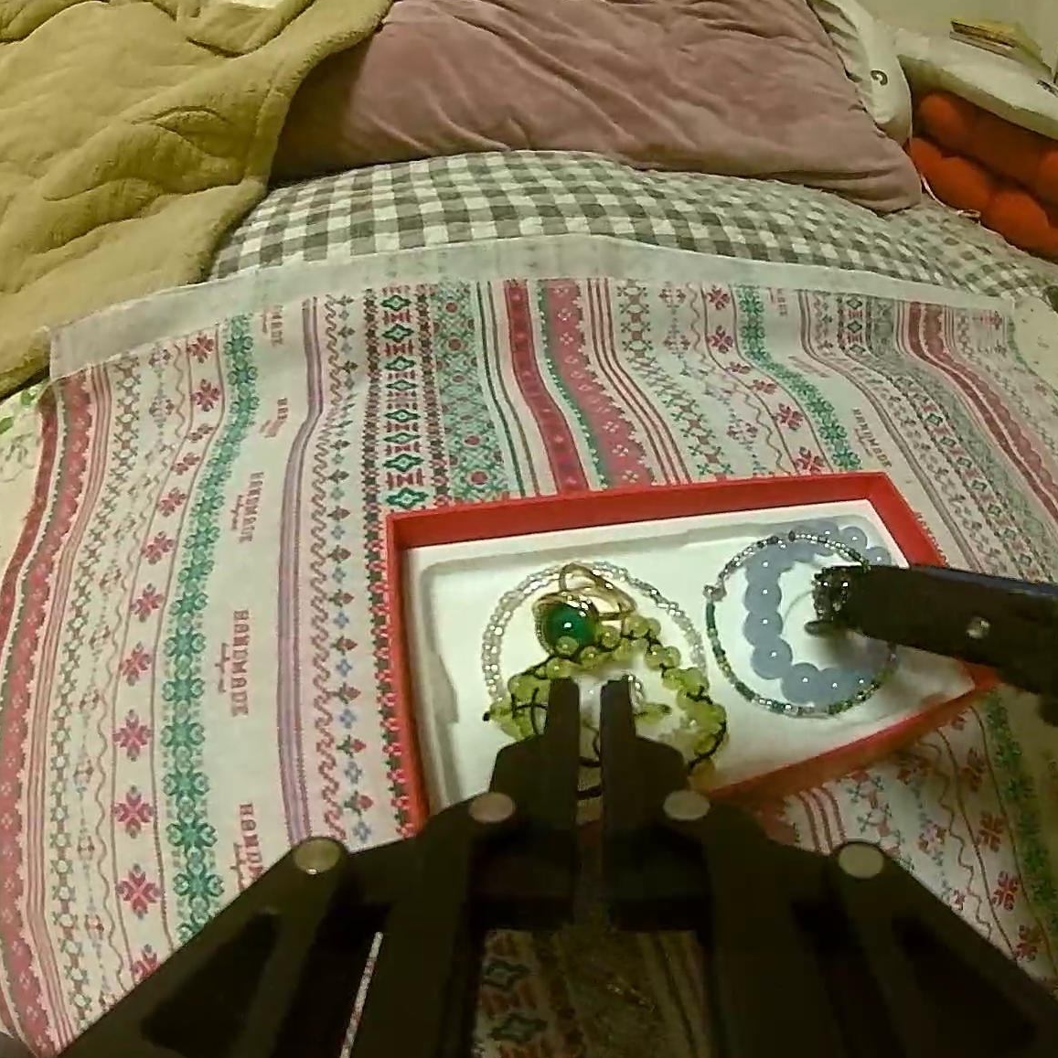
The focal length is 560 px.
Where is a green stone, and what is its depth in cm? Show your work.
Pixel: (555, 618)
Opposite edges: (535, 627), (596, 627)
Apparent size = 596 - 535 = 61 px
Actual size ≈ 1.6 cm
Distance = focal length · actual size / apparent size = 560 · 1.6 / 61 = 14.7 cm
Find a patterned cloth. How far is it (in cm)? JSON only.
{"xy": [148, 597], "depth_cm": 17.6}
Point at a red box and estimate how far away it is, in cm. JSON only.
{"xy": [575, 511], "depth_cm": 16.7}
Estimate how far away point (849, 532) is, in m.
0.191
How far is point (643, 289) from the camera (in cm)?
30.8
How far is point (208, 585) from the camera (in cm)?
18.1
